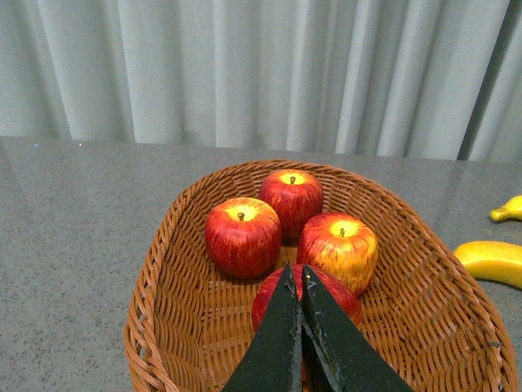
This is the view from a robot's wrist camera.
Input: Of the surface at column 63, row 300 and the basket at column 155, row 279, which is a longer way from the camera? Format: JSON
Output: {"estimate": "surface at column 63, row 300"}
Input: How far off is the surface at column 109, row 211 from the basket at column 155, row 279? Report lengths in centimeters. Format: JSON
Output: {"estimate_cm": 23.7}
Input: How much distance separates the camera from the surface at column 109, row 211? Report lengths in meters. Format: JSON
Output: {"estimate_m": 0.425}
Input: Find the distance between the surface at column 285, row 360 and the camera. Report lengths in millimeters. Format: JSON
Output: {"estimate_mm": 60}
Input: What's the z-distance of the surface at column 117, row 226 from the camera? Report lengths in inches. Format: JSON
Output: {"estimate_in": 15.6}
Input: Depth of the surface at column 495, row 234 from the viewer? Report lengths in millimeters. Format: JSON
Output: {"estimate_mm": 410}
